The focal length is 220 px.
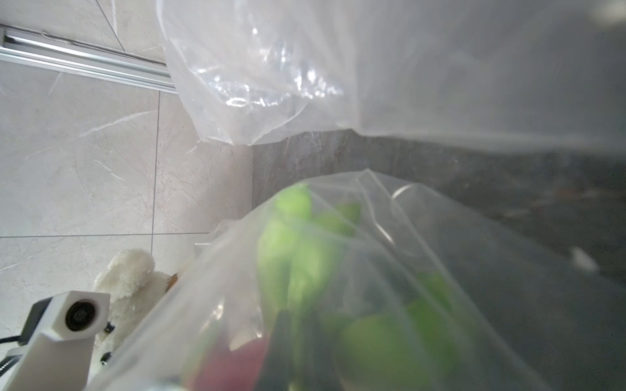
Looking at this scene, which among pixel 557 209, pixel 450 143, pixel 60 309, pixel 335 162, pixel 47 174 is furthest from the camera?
pixel 47 174

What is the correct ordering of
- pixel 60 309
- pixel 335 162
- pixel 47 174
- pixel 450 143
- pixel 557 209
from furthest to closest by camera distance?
1. pixel 47 174
2. pixel 60 309
3. pixel 335 162
4. pixel 450 143
5. pixel 557 209

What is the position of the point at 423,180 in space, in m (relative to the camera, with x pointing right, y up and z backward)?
(0.043, 0.005, -0.078)

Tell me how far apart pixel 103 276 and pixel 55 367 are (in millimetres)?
123

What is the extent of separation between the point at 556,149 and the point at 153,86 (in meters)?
0.543

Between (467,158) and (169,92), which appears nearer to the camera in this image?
(467,158)

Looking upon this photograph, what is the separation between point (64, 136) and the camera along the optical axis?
378 mm

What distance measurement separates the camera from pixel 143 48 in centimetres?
37.1

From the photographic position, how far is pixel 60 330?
15.9 cm

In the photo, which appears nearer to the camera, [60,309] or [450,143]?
[450,143]

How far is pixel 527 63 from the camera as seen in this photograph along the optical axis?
53 millimetres

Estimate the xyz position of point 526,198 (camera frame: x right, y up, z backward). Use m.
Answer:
(0.055, -0.001, -0.054)

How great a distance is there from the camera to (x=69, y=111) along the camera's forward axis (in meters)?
0.383

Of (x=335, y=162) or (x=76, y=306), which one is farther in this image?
(x=76, y=306)

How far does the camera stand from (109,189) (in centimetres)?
39.8

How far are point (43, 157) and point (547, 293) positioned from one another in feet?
1.933

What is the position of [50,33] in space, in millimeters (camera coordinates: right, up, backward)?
(-394, 240, -344)

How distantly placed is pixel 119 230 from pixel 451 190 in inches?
20.01

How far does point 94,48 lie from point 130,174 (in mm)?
206

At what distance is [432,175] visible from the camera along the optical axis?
0.075m

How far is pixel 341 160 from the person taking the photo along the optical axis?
0.123m

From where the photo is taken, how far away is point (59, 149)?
0.376 m
